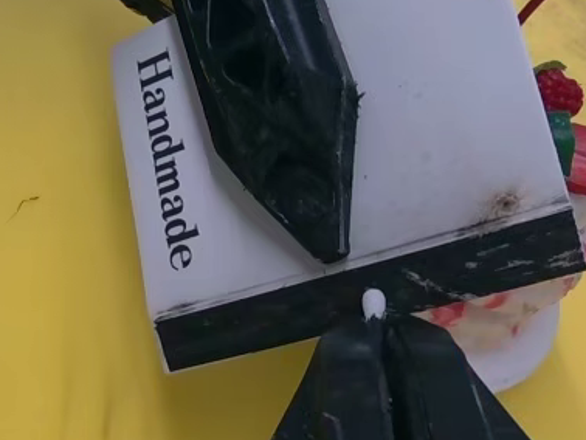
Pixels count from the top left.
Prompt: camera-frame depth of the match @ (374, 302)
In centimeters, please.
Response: 10.8cm.

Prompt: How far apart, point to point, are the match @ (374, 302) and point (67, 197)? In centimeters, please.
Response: 13.5cm.

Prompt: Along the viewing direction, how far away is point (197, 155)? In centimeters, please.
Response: 13.0cm.

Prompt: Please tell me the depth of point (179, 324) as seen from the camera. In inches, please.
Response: 4.9in.

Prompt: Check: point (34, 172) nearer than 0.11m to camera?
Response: No.

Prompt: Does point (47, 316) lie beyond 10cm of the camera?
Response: Yes.

